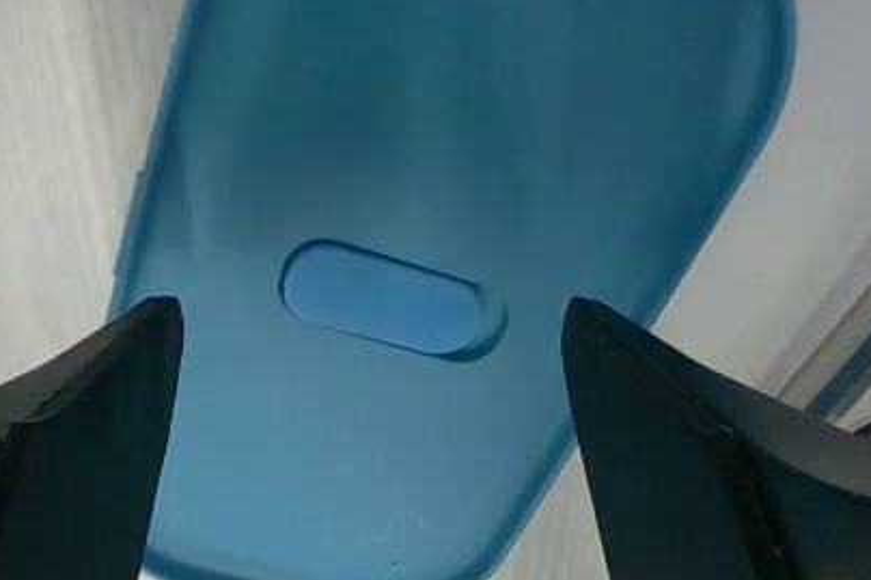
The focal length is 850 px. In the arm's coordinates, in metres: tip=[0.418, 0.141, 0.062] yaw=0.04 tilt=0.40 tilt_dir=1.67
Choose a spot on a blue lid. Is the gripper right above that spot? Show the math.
Blue lid: pixel (484, 59)
Spot straight below the gripper: (372, 270)
Error right in the image: about 0.020 m
Error up in the image: about 0.042 m
Image right, in the arm's axes = (cos(yaw), sin(yaw)) = (cos(0.04), sin(0.04)) = (0.999, 0.040)
Image up, in the arm's axes = (-sin(yaw), cos(yaw)) = (-0.040, 0.999)
Move = error right * image right + error up * image up = 0.020 * (0.999, 0.040) + 0.042 * (-0.040, 0.999) = (0.018, 0.043) m
Goal = tip + move = (0.418, 0.141) + (0.018, 0.043) = (0.436, 0.184) m
Distance to move = sqrt(0.018^2 + 0.043^2) = 0.047 m
Lined up (within 0.02 m)? 0.047 >= 0.02, so no
